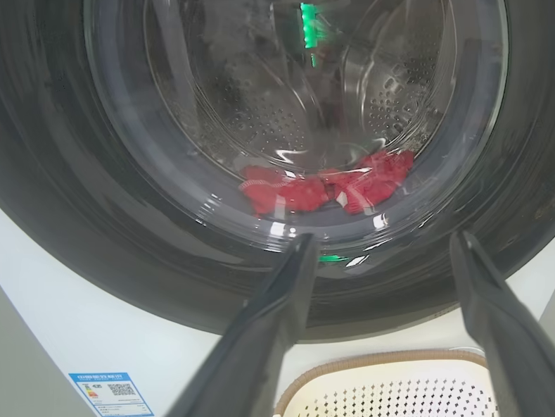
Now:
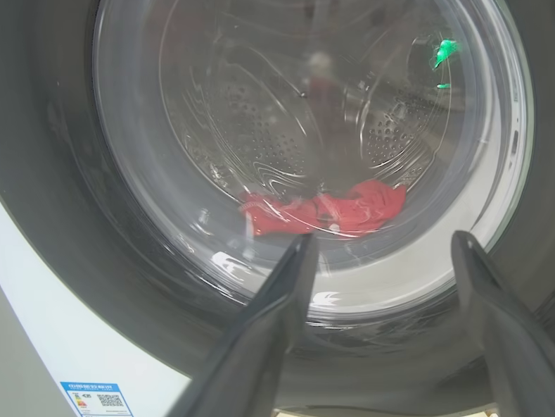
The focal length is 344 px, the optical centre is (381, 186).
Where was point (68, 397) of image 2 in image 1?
[78, 388]
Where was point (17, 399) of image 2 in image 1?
[28, 392]
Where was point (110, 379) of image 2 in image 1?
[120, 367]
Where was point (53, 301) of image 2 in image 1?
[53, 292]
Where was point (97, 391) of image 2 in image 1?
[107, 381]
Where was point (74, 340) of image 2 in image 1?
[79, 330]
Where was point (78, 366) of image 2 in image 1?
[88, 356]
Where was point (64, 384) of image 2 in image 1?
[73, 376]
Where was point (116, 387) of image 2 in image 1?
[126, 376]
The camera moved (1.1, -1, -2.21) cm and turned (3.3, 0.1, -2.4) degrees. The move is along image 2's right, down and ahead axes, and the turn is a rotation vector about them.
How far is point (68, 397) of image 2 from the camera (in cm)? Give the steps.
Same point in image 1: (78, 388)
Lens distortion: too large to triangulate
Depth by eye ~ 39.3 cm
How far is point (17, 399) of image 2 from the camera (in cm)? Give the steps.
Same point in image 1: (28, 392)
Lens distortion: too large to triangulate
Depth by eye ~ 46.0 cm
